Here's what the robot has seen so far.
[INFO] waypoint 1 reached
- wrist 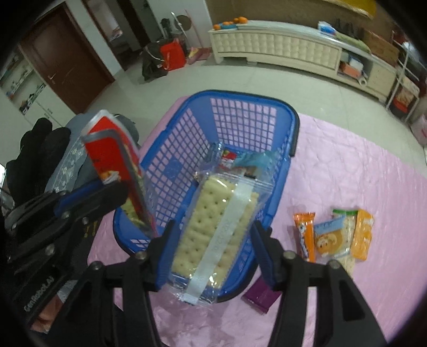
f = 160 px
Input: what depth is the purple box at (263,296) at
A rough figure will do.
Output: Roughly 193 mm.
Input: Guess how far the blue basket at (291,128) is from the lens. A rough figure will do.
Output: Roughly 169 mm.
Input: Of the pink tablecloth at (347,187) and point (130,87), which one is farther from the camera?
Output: Point (130,87).
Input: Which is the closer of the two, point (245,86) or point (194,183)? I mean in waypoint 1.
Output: Point (194,183).
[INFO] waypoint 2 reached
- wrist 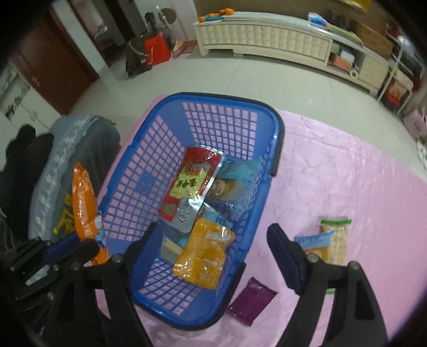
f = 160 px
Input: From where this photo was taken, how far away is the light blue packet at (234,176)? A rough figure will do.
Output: Roughly 221 mm.
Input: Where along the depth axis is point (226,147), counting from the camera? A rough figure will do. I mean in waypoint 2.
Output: Roughly 261 mm.
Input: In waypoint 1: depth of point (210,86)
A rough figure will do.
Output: Roughly 1116 mm.
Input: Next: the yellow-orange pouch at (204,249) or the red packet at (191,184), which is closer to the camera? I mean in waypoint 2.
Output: The yellow-orange pouch.
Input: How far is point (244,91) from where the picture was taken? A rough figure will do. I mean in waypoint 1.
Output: Roughly 1008 mm.
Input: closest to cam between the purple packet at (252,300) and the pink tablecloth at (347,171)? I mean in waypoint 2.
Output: The purple packet.
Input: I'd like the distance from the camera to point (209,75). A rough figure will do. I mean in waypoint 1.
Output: Roughly 1188 mm.
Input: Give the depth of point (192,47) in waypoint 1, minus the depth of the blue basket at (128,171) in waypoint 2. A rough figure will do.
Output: 1163 mm.
